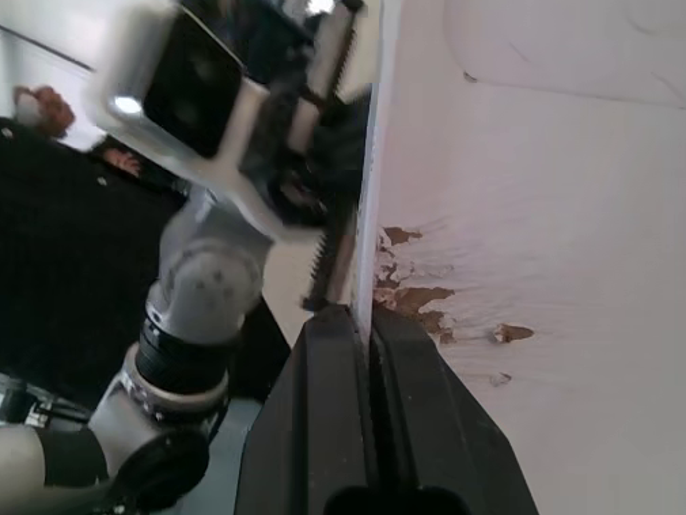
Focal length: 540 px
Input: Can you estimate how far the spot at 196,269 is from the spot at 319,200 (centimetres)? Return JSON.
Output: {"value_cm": 9.7}
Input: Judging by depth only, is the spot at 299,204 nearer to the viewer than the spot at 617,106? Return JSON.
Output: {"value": false}
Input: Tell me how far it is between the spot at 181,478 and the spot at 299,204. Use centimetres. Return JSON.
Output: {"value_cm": 22.1}
